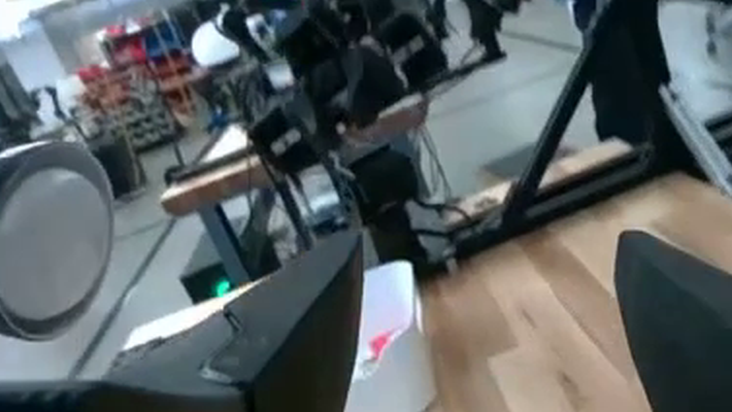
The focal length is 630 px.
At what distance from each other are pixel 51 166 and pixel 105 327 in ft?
11.336

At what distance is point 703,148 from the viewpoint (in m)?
0.692

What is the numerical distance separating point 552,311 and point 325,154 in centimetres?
26.6

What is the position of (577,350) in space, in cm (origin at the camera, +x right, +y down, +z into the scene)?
(18.4, 12.5, 53.7)

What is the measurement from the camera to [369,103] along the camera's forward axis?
0.560 metres

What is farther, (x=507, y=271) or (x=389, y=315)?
(x=507, y=271)

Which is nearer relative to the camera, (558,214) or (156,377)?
(156,377)

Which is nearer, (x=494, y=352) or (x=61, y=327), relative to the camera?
(x=61, y=327)

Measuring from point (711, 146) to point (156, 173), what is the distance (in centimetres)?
479.6

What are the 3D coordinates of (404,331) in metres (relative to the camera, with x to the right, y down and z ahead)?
(0.034, 0.102, 0.528)

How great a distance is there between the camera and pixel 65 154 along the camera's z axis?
0.437 meters

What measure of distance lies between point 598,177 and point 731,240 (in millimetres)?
226

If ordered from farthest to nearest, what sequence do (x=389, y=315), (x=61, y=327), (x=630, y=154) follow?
(x=630, y=154)
(x=389, y=315)
(x=61, y=327)

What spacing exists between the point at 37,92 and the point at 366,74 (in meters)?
4.962

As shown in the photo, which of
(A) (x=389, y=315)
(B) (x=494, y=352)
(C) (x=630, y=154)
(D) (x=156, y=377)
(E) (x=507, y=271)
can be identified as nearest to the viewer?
(D) (x=156, y=377)

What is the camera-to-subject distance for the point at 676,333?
8.3 centimetres

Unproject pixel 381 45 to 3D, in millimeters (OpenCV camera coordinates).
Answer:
(15, -144, 561)

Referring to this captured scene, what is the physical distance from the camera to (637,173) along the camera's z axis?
764 millimetres

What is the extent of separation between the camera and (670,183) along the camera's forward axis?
0.736 metres

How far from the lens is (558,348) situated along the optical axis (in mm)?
550

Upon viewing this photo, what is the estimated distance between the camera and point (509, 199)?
0.776 metres

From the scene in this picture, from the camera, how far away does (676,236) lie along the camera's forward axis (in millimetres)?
631

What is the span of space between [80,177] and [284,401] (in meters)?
0.426
